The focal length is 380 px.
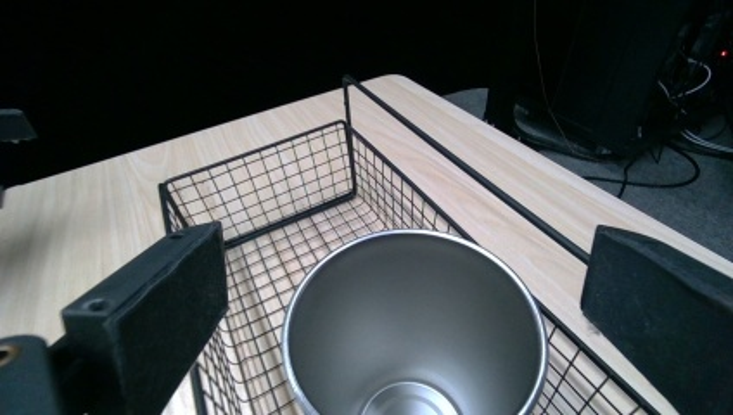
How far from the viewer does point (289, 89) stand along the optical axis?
1002 mm

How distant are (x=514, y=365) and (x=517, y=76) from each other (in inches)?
58.07

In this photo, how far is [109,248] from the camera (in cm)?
32.8

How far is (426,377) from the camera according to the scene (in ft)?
0.711

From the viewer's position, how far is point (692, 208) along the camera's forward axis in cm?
124.8

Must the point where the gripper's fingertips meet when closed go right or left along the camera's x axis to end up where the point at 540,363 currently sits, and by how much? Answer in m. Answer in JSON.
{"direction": "right", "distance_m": 0.043}

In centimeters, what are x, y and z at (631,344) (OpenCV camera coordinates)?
(5.3, 2.8, 7.5)

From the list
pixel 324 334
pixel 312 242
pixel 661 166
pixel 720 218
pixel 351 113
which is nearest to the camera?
pixel 324 334

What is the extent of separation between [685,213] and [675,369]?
1538 mm

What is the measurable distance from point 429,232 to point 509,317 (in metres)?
0.044

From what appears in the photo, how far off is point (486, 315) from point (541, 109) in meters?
1.643

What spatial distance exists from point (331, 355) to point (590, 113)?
1.591m

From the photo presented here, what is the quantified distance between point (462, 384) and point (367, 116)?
13.65 inches

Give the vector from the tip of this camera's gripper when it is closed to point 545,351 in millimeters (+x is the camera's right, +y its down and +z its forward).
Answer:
(45, 37, 0)

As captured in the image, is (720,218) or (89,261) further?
(720,218)

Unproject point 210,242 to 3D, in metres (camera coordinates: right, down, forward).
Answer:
(-0.033, 0.008, 0.080)

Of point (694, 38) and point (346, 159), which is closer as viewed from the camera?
point (346, 159)

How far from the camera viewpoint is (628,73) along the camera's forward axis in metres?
1.280

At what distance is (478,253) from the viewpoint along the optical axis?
0.477 ft

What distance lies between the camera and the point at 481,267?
147mm

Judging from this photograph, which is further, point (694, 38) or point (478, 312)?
point (694, 38)

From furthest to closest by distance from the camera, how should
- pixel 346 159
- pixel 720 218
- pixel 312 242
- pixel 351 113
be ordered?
pixel 720 218 → pixel 351 113 → pixel 346 159 → pixel 312 242

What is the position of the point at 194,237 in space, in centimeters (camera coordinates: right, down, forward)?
(-3.5, 0.6, 7.7)

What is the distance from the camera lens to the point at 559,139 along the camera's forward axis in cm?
152.1

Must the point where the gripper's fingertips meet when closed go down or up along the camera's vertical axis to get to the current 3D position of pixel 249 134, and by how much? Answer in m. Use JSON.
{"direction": "up", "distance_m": 0.097}

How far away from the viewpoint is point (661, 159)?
1.445 metres

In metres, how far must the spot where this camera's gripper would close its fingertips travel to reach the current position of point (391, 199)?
0.236
